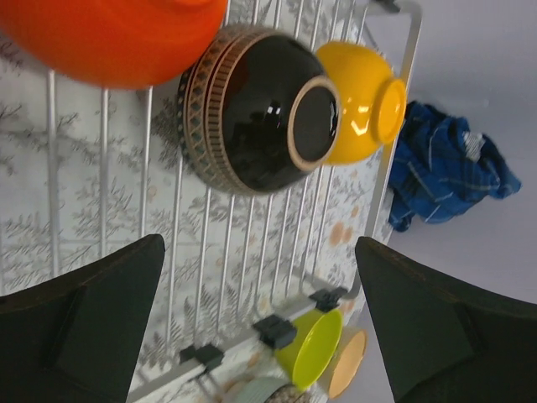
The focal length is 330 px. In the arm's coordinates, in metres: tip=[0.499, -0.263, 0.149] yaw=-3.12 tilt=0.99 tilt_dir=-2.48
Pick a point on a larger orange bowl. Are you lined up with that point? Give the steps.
Larger orange bowl: at (114, 44)
Where the gripper would land if lowered straight down: (119, 190)
Gap right in the image ≈ -0.033 m
Gap up in the image ≈ 0.083 m
Image right, in the arm's axes = (cos(yaw), sin(yaw)) = (cos(-3.12), sin(-3.12)) = (-1.000, -0.022)
Image up, in the arm's axes = (-sin(yaw), cos(yaw)) = (0.022, -1.000)
Move = gap right · image right + gap up · image up = -0.033 · (-1.000, -0.022) + 0.083 · (0.022, -1.000) = (0.035, -0.082) m
Target = tip + move = (0.499, -0.263) + (0.035, -0.082) = (0.534, -0.345) m
Length of the move = √(0.035² + (-0.082)²) = 0.089 m
Lined up (within 0.02 m)? 0.089 ≥ 0.02, so no
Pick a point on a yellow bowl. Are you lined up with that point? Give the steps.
Yellow bowl: at (372, 94)
Where the gripper would land if lowered straight down: (119, 190)
Gap right in the image ≈ 0.155 m
Gap up in the image ≈ 0.061 m
Image right, in the arm's axes = (cos(yaw), sin(yaw)) = (cos(-3.12), sin(-3.12)) = (-1.000, -0.022)
Image up, in the arm's axes = (-sin(yaw), cos(yaw)) = (0.022, -1.000)
Move = gap right · image right + gap up · image up = 0.155 · (-1.000, -0.022) + 0.061 · (0.022, -1.000) = (-0.154, -0.064) m
Target = tip + move = (0.499, -0.263) + (-0.154, -0.064) = (0.345, -0.327) m
Length of the move = √((-0.154)² + (-0.064)²) = 0.167 m
Lined up (within 0.02 m)? 0.167 ≥ 0.02, so no
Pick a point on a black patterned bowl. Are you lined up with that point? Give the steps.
Black patterned bowl: at (258, 102)
Where the gripper would land if lowered straight down: (119, 190)
Gap right in the image ≈ 0.032 m
Gap up in the image ≈ 0.059 m
Image right, in the arm's axes = (cos(yaw), sin(yaw)) = (cos(-3.12), sin(-3.12)) = (-1.000, -0.022)
Image up, in the arm's axes = (-sin(yaw), cos(yaw)) = (0.022, -1.000)
Move = gap right · image right + gap up · image up = 0.032 · (-1.000, -0.022) + 0.059 · (0.022, -1.000) = (-0.031, -0.060) m
Target = tip + move = (0.499, -0.263) + (-0.031, -0.060) = (0.468, -0.323) m
Length of the move = √((-0.031)² + (-0.060)²) = 0.068 m
Lined up (within 0.02 m)? 0.068 ≥ 0.02, so no
